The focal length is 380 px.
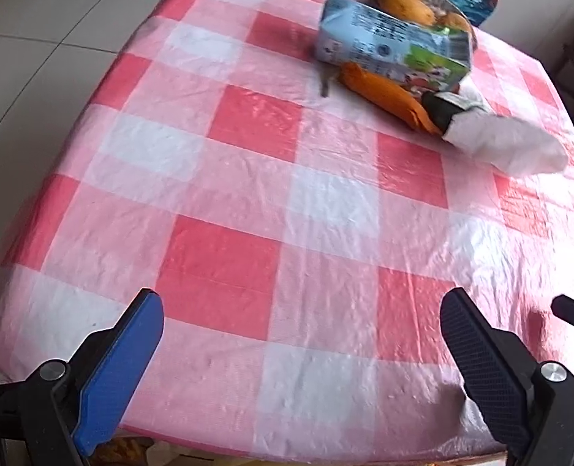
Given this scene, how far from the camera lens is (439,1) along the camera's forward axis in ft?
1.291

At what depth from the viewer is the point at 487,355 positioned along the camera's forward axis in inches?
3.34

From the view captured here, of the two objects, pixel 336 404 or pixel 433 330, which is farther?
pixel 433 330

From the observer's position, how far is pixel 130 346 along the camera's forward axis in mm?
97

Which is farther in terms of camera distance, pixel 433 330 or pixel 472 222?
pixel 472 222

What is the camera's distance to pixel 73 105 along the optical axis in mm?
705

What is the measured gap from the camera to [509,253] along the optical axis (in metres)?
0.245

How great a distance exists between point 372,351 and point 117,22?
3.504 ft

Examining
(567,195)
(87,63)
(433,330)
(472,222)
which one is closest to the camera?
(433,330)

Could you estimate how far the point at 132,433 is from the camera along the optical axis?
0.468 ft

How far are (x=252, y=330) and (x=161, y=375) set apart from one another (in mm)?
48

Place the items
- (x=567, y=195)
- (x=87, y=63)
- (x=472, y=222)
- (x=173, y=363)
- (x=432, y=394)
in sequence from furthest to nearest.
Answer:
(x=87, y=63) > (x=567, y=195) > (x=472, y=222) > (x=432, y=394) > (x=173, y=363)

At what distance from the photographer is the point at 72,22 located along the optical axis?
81.8cm

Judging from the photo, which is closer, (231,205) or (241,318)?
(241,318)

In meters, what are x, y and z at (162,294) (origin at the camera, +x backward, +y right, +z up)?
(-0.169, -0.058, -0.030)

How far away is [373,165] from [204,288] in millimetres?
140

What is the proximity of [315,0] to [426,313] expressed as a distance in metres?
0.317

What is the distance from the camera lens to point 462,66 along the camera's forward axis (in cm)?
24.9

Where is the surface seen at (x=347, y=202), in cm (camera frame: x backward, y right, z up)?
(-22.6, 3.7, 1.8)

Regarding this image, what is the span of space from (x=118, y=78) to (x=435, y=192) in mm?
234

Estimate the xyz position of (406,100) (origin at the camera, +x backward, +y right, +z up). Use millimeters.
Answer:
(-258, 89, 98)

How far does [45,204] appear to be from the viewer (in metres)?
0.167

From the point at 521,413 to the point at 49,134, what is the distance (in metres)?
0.843
